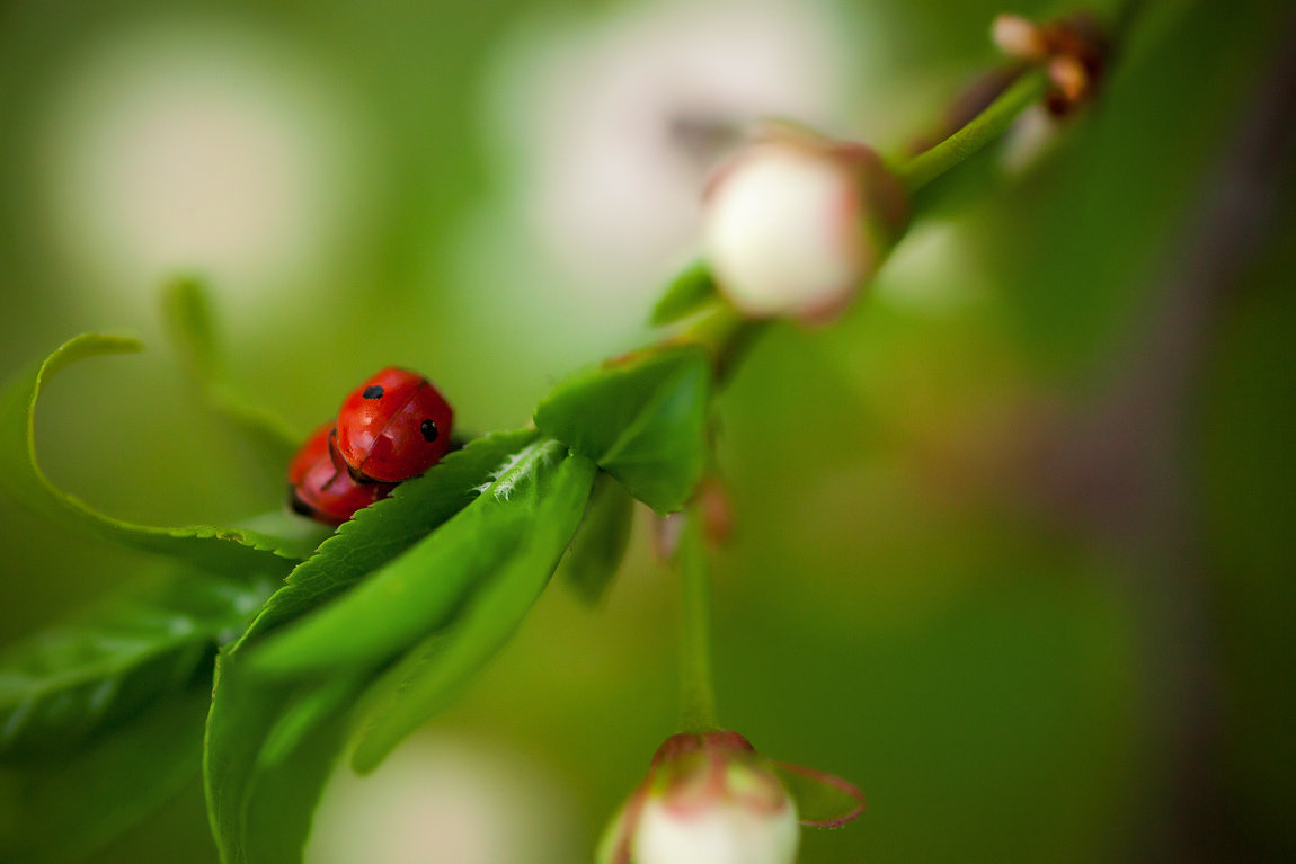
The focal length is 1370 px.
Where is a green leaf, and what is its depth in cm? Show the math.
Location: (432, 571)
Edge pixels: (268, 675), (585, 463)
Size in pixels = √((585 - 268)² + (675 - 463)²) = 381 px
Real size ≈ 1.2 cm
Depth = focal length · real size / size in pixels = 1370 · 1.2 / 381 = 4.3 cm
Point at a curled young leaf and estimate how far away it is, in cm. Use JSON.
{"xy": [214, 371], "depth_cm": 6.2}
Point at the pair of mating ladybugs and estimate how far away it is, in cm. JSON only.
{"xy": [371, 446], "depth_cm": 5.1}
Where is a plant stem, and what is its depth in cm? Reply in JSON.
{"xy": [693, 629], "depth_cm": 5.4}
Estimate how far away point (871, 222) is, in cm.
4.9
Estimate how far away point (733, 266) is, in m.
0.049
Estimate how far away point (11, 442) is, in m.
0.048
